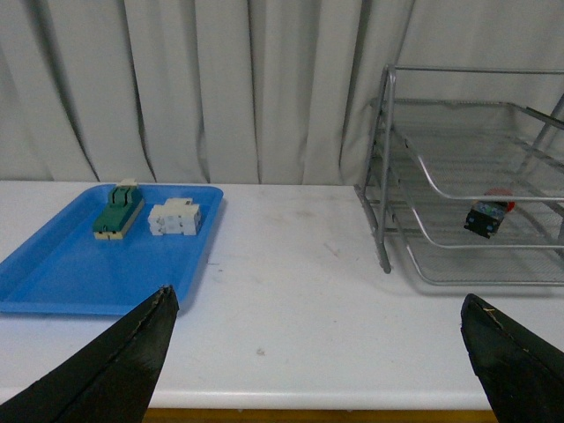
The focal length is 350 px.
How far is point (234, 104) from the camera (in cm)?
65.2
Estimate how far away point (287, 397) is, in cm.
35.0
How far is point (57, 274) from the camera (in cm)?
50.4
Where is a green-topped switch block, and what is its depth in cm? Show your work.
Position in the image: (119, 211)
Edges: (106, 206), (133, 221)
Span in pixels = √((133 − 106)² + (221 − 206)²) = 31 px
Physical span ≈ 5.4 cm
Distance = focal length × physical span ÷ span in pixels = 350 × 5.4 ÷ 31 = 61.0 cm
